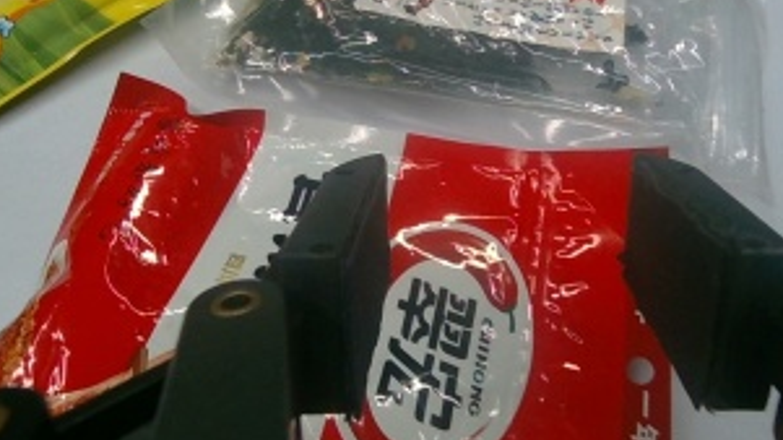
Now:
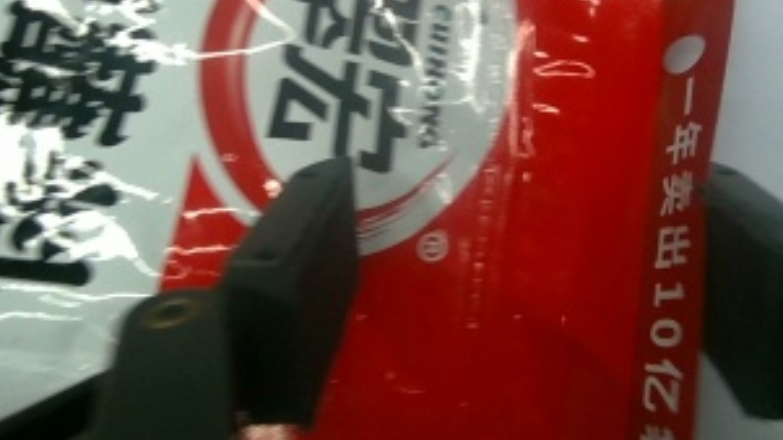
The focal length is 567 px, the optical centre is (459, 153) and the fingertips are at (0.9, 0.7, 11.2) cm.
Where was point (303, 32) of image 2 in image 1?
[401, 330]
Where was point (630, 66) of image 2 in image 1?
[604, 368]
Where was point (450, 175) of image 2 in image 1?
[486, 436]
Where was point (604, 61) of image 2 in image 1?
[587, 364]
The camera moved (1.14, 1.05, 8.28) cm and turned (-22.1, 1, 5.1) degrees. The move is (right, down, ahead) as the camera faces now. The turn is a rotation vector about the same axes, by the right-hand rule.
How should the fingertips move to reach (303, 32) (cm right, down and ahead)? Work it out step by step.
Match in image 1: (401, 330)
Lens distortion: small
With the camera's turn undone = (401, 330) rotated by (22.1, -1, -5.1) degrees = (399, 111)
Disparity in x = 399 − 303 = 96 px
Pixels from centre = 399 − 459 = -60 px
Depth = (focal length × move right − pixels from centre × move ahead) / disparity = (567 × 1.14 − (-60) × 8.28) / 96 = (646.38 − (-496.8)) / 96 = 1143.18 / 96 = 11.9 cm
Right of the camera = (x − centre x) × depth / focal length = (303 − 459) × 11.9 / 567 = -3.3 cm
Down from the camera = (y − centre y) × depth / focal length = (32 − 153) × 11.9 / 567 = -2.5 cm
Offset = (right, down, depth) − fingertips = (-3.3, -2.5, 11.9) − (0.9, 0.7, 11.2) = (-4.2, -3.2, 0.7) cm
Between the fingers? no
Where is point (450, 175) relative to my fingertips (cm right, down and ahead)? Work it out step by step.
Match in image 1: (486, 436)
Lens distortion: small
With the camera's turn undone = (486, 436) rotated by (22.1, -1, -5.1) degrees = (487, 194)
Disparity in x = 487 − 450 = 37 px
Pixels from centre = 487 − 459 = 28 px
Depth = (focal length × move right − pixels from centre × move ahead) / disparity = (567 × 1.14 − 28 × 8.28) / 37 = (646.38 − 231.84) / 37 = 414.54 / 37 = 11.2 cm
Right of the camera = (x − centre x) × depth / focal length = (450 − 459) × 11.2 / 567 = -0.2 cm
Down from the camera = (y − centre y) × depth / focal length = (175 − 153) × 11.2 / 567 = 0.4 cm
Offset = (right, down, depth) − fingertips = (-0.2, 0.4, 11.2) − (0.9, 0.7, 11.2) = (-1.1, -0.3, 0.0) cm
Between the fingers? yes
